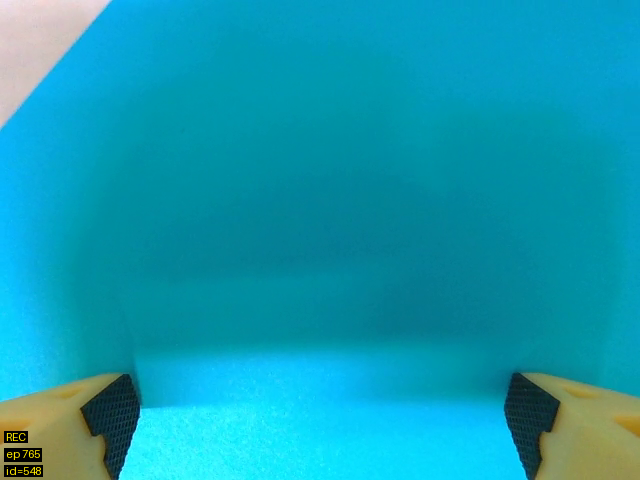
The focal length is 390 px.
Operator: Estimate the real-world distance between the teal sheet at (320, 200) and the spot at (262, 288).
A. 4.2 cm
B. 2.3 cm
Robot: B
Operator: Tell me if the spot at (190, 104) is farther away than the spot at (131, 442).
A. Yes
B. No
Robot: B
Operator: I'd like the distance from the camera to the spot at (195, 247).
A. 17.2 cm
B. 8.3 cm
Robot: B
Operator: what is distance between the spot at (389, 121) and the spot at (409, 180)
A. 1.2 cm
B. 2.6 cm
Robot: A
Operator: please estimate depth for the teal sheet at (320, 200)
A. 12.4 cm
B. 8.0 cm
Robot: B
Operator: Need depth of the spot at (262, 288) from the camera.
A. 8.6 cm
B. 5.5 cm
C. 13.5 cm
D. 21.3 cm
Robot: A
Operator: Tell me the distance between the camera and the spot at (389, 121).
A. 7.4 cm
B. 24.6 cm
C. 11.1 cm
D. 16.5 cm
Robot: A
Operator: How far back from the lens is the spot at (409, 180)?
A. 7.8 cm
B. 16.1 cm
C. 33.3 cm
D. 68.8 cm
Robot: A
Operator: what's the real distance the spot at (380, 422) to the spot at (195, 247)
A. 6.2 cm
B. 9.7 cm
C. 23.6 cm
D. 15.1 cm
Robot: A
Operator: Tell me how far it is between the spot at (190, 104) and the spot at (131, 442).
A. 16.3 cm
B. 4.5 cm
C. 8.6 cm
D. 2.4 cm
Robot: C
